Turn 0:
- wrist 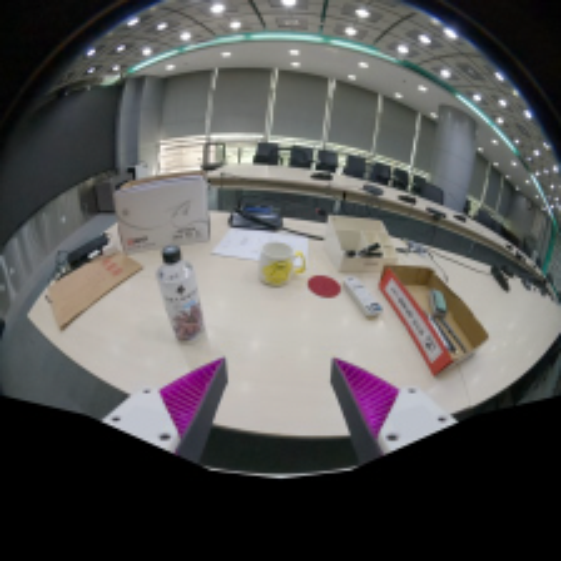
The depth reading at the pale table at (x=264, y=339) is 43.9 cm.
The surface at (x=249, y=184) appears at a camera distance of 194.0 cm.
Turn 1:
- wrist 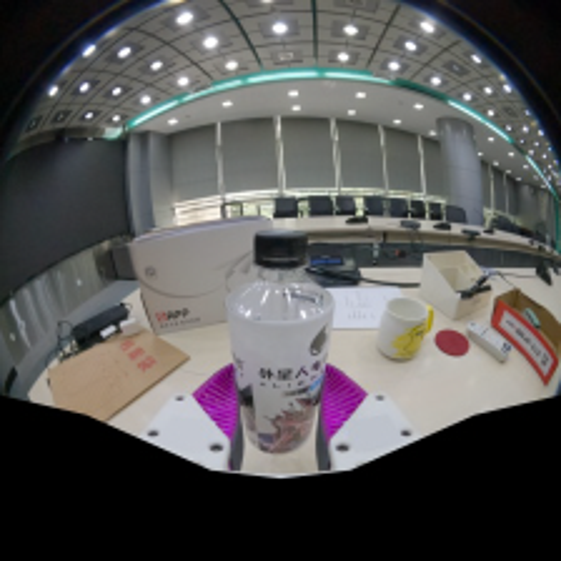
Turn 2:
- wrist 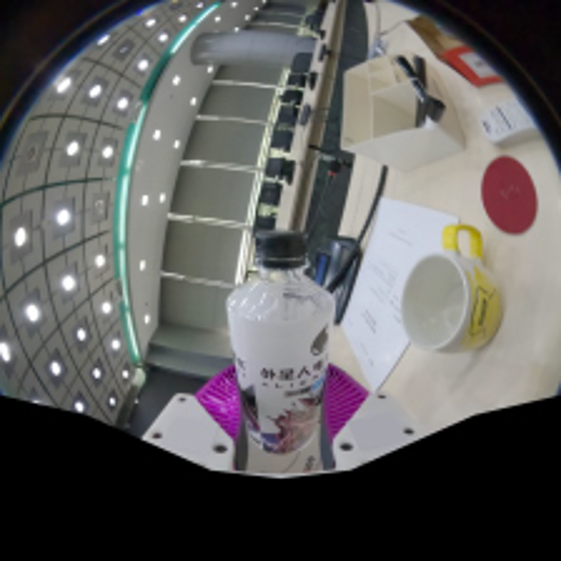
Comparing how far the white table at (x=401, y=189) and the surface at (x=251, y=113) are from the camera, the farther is the surface at (x=251, y=113).
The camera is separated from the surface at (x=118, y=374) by 282.8 cm.
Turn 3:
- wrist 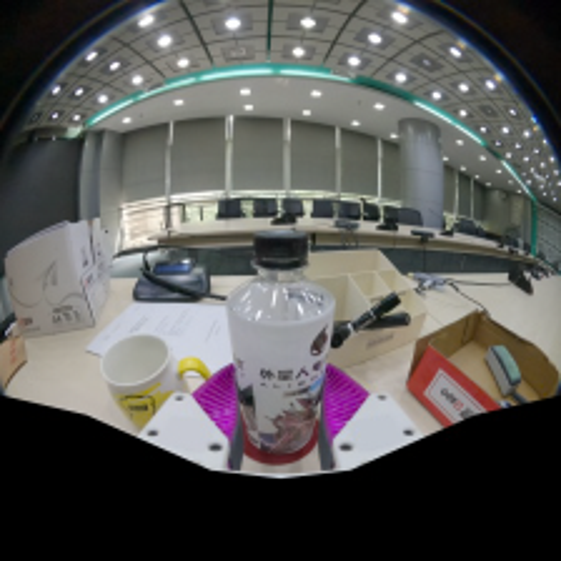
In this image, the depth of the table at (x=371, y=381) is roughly 25.0 cm.
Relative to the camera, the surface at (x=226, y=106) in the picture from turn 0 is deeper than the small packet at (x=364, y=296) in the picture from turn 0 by 318.3 cm.
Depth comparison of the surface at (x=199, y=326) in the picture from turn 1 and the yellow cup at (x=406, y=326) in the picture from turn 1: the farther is the surface at (x=199, y=326) in the picture from turn 1.
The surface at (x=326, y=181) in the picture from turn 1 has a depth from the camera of 477.6 cm.
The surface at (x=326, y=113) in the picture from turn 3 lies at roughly 371.2 cm from the camera.
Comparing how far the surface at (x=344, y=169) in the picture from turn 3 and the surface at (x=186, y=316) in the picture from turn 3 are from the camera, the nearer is the surface at (x=186, y=316) in the picture from turn 3.
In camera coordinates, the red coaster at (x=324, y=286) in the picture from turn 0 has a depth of 60.3 cm.
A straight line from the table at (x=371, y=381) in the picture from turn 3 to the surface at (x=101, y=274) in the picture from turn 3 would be 59.6 cm long.
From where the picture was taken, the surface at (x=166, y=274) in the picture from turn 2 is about 487.7 cm away.
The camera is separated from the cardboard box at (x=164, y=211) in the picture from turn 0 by 61.3 cm.
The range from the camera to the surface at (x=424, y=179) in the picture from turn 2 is 25.1 cm.
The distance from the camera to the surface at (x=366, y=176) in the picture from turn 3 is 505.0 cm.
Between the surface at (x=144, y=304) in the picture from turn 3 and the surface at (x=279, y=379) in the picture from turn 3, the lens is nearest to the surface at (x=279, y=379) in the picture from turn 3.
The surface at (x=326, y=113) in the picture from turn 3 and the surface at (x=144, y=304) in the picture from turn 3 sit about 512.0 cm from each other.
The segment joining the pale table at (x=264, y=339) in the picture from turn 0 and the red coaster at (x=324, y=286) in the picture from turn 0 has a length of 24.8 cm.
